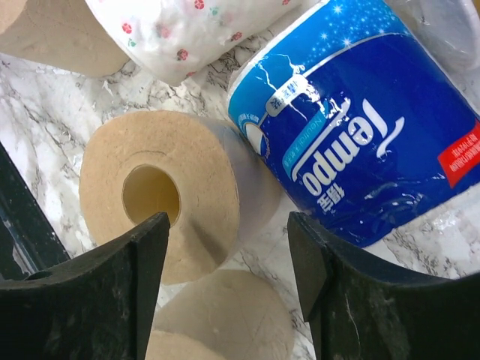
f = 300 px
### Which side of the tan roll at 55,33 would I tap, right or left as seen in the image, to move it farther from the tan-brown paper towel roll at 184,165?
Right

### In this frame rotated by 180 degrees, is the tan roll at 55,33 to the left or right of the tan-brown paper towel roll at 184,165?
Right

